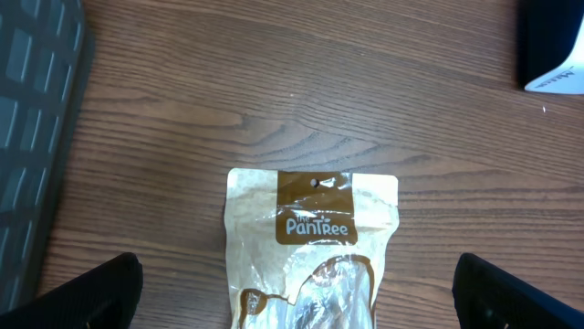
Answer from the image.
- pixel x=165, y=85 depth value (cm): 25.8
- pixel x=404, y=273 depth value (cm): 28.3
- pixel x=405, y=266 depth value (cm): 28.4
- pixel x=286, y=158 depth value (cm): 27.1
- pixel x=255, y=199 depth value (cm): 25.5
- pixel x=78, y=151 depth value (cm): 24.5
